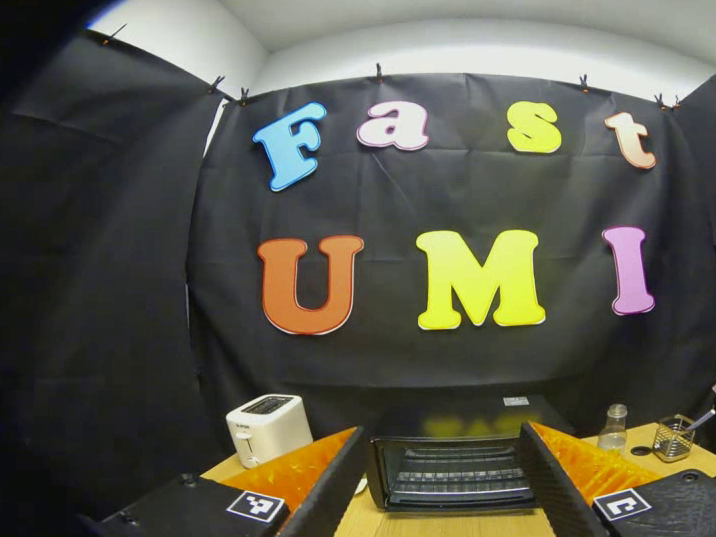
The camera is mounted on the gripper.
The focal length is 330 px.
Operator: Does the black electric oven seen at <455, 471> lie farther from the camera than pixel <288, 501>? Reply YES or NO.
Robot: YES
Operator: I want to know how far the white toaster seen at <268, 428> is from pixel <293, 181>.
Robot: Approx. 73.8 cm
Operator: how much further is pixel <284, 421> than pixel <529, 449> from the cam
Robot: Approx. 48.6 cm
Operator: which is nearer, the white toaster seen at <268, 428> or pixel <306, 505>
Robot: Pixel <306, 505>
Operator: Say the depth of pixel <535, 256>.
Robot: Approx. 72.2 cm
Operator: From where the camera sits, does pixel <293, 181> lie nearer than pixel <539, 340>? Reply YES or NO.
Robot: NO
